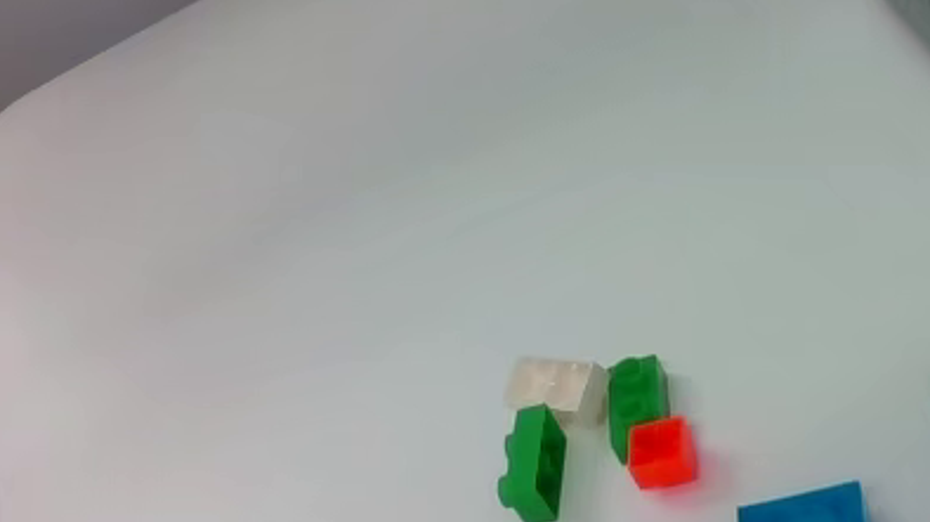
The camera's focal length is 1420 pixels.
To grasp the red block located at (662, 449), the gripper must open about 18 mm.
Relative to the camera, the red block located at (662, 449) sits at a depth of 393 mm.
